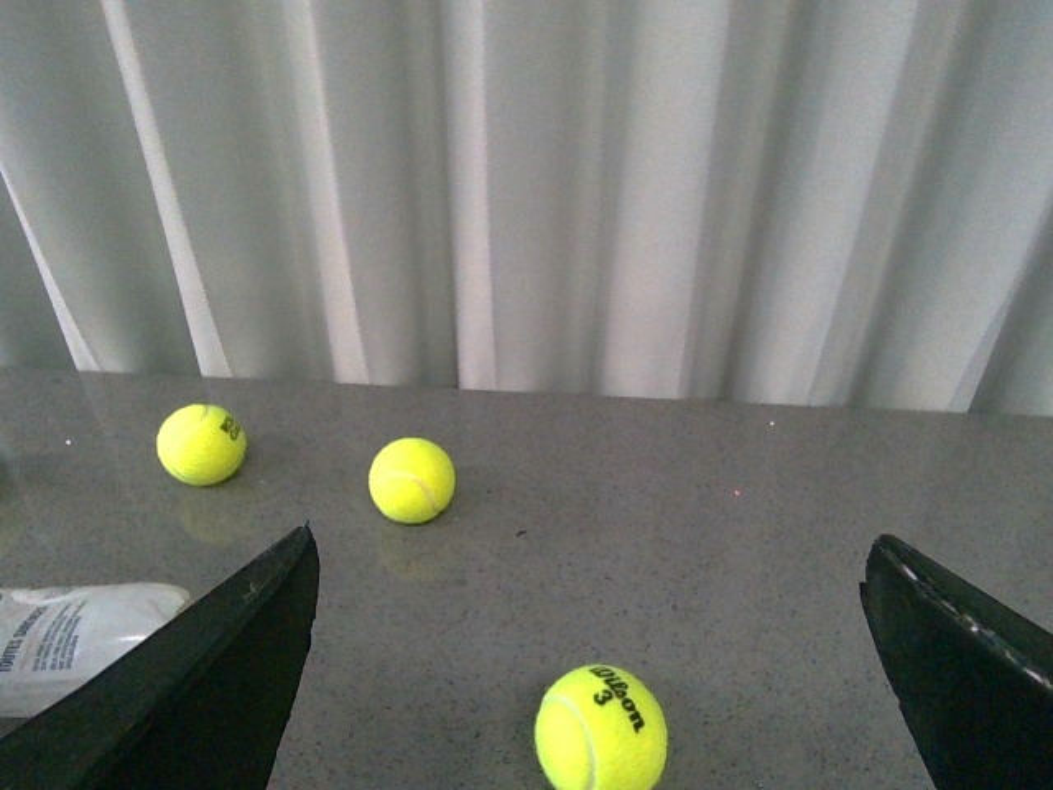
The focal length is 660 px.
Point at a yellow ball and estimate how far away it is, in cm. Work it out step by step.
Location: (601, 739)
Edges: (535, 727), (665, 727)
Size in pixels = 665 - 535 = 130 px
Physical size ≈ 6.7 cm
Distance from the camera = focal length · physical size / size in pixels = 660 · 6.7 / 130 = 34.0 cm
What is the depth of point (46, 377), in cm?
72.6
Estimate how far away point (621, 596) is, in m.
0.467
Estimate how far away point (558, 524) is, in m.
0.534
